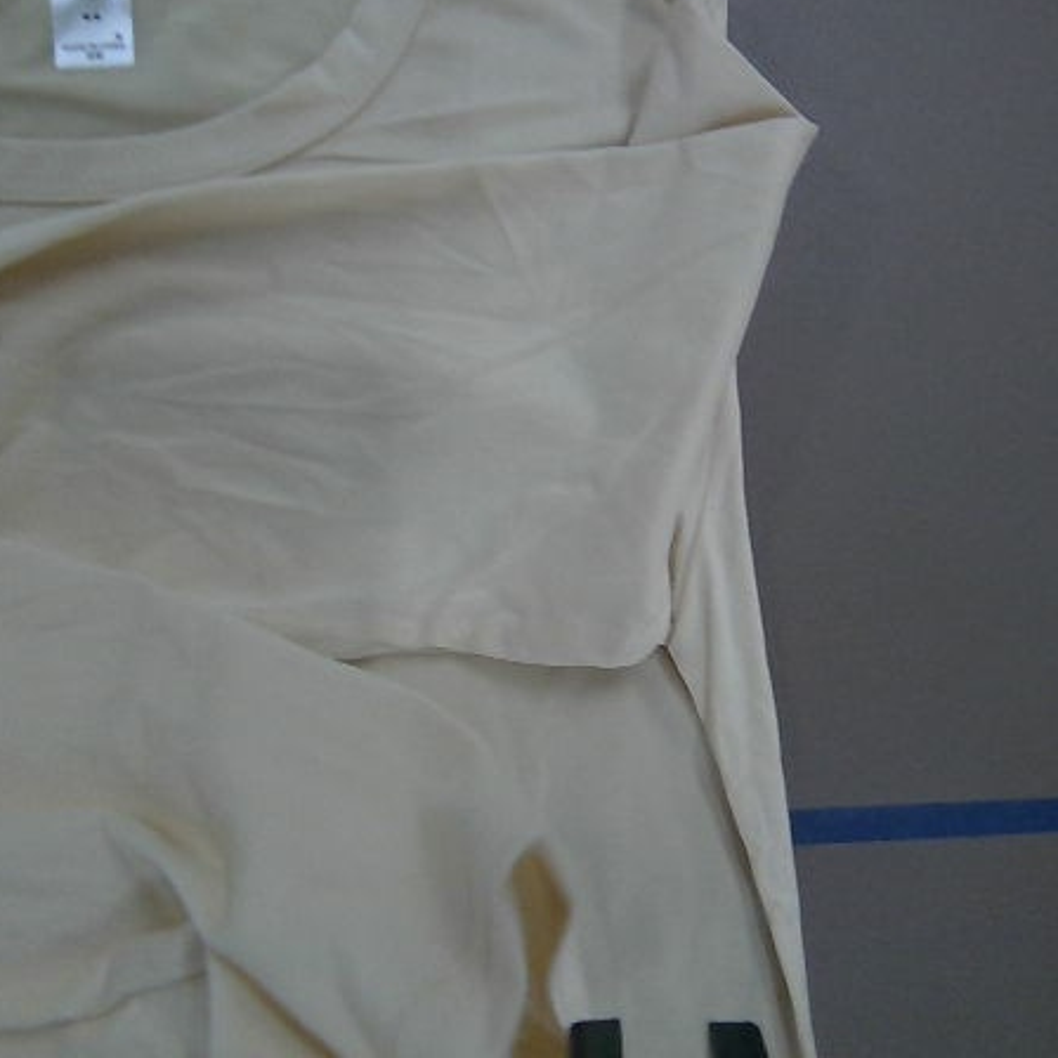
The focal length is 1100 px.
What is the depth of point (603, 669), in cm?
30.4
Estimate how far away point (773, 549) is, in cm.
31.4
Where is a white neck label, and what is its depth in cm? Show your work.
Location: (93, 5)
Endpoints: (52, 25), (130, 19)
Size in pixels = √((130 - 52)² + (25 - 19)²) = 78 px
Real size ≈ 2.1 cm
Depth = focal length · real size / size in pixels = 1100 · 2.1 / 78 = 29.6 cm
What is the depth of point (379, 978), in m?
0.274
